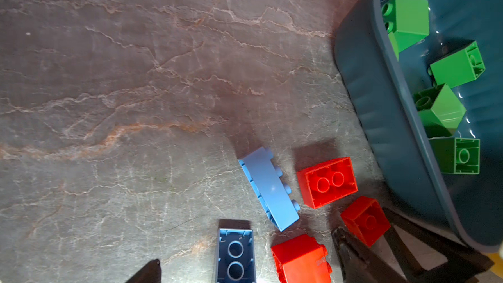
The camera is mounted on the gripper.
After mirroring the image top-to-bottom, is the green lego at pixel <461, 67> on the left or right side? Format: JSON
=> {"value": "right"}
After releasing the red oblong plastic brick at pixel <363, 217>, which way in the camera image should the wrist move to get to the green lego at pixel <461, 67>, left or right? Format: JSON
=> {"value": "right"}
Trimming the image upward from its lower edge, which of the red oblong plastic brick at pixel <363, 217> or the green lego at pixel <461, 67> is the first to be trimmed off? Format: JSON
=> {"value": "the red oblong plastic brick"}
In a horizontally flipped, selfie-style version of this photo, is the red oblong plastic brick at pixel <363, 217> on the left or right? Format: JSON
=> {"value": "left"}
